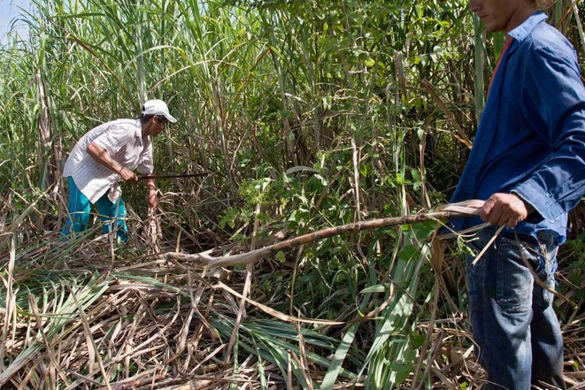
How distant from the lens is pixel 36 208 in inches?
156

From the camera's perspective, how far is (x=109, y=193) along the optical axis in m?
4.10

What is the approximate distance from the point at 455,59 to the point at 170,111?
6.51 ft

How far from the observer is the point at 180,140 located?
3903mm

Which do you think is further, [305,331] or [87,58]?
[87,58]

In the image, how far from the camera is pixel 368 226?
1560 millimetres

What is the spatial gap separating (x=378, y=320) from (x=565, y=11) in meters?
1.38

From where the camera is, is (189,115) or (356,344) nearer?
(356,344)

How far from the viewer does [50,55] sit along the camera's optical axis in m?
4.41

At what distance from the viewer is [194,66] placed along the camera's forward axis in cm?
345

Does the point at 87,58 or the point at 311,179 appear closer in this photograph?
the point at 311,179

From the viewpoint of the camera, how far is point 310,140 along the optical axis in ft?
10.0

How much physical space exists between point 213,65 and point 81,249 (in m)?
1.21

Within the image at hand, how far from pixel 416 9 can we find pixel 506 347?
5.01 feet

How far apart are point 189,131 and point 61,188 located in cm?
94

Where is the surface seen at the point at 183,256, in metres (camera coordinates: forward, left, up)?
(1.66, 0.29, -0.16)

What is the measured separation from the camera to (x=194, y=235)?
3611 millimetres

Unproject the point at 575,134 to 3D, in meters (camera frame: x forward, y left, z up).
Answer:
(1.43, -0.65, 0.14)

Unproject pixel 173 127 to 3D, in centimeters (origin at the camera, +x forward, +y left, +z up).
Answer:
(411, 78, 44)

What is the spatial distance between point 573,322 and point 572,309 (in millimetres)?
131

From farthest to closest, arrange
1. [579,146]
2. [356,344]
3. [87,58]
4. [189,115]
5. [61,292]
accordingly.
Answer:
[87,58]
[189,115]
[61,292]
[356,344]
[579,146]

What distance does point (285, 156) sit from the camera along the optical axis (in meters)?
3.20

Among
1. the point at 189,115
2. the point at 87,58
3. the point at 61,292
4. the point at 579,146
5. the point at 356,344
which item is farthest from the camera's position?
the point at 87,58
